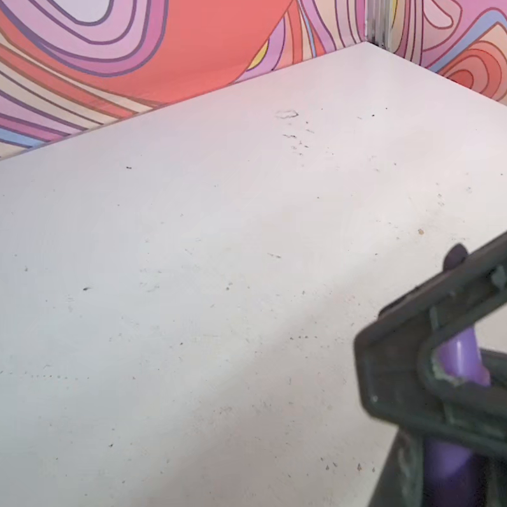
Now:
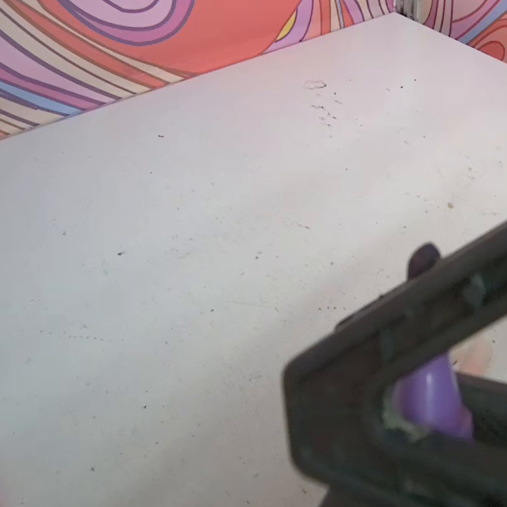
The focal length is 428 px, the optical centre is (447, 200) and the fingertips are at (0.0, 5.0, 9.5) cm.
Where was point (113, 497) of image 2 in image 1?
out of view
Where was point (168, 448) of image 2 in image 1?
[135, 487]
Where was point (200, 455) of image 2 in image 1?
[168, 492]
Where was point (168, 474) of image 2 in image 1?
out of view
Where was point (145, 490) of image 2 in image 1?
out of view
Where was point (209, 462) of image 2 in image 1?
[178, 498]
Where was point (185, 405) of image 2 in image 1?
[153, 442]
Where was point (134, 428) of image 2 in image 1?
[100, 468]
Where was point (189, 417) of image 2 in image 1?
[157, 454]
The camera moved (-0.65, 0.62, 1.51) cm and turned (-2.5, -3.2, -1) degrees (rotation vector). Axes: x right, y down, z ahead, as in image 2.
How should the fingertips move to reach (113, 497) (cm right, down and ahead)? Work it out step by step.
Match in image 1: out of view, so can't triangulate
Depth by eye: about 23.7 cm
Right of the camera: about -18.6 cm
Down from the camera: about 15.5 cm
Offset = (right, down, depth) - fingertips = (-18.6, 15.5, 23.7) - (0.0, 5.0, 9.5) = (-18.6, 10.5, 14.2) cm
Is that point where the fingertips would close? no
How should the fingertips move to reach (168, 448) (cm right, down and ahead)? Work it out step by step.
Match in image 1: (135, 487)
Lens distortion: small
With the camera's turn undone = (135, 487) rotated by (2.5, 3.2, 1) degrees = (173, 446)
Disparity in x = 173 - 168 = 5 px, too small to triangulate
Depth by eye: about 25.7 cm
Right of the camera: about -16.8 cm
Down from the camera: about 14.0 cm
Offset = (right, down, depth) - fingertips = (-16.8, 14.0, 25.7) - (0.0, 5.0, 9.5) = (-16.8, 9.0, 16.2) cm
Is that point where the fingertips would close? no
